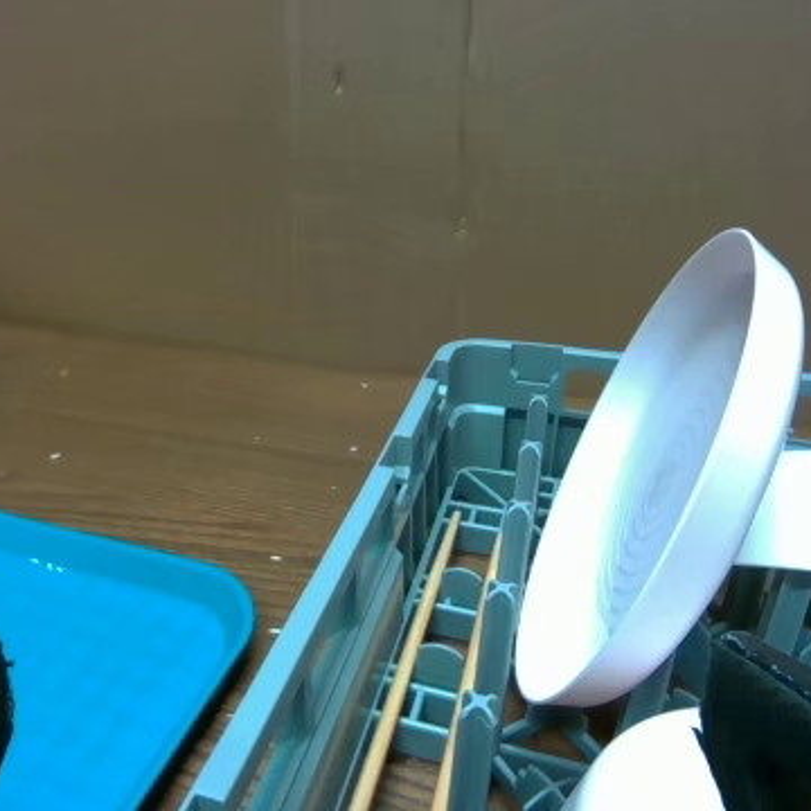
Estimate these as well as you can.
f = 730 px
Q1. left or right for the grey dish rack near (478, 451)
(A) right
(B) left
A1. (A) right

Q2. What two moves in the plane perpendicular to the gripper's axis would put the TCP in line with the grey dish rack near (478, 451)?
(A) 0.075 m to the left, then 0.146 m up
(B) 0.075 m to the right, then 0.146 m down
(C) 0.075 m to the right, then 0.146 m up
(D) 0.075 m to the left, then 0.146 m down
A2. (B) 0.075 m to the right, then 0.146 m down

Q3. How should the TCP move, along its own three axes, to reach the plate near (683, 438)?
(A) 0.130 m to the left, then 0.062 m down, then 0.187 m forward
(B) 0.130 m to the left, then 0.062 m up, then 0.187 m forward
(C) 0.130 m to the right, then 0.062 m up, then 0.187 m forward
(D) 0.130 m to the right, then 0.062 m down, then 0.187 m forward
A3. (D) 0.130 m to the right, then 0.062 m down, then 0.187 m forward

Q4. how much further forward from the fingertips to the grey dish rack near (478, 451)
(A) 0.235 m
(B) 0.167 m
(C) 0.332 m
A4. (C) 0.332 m

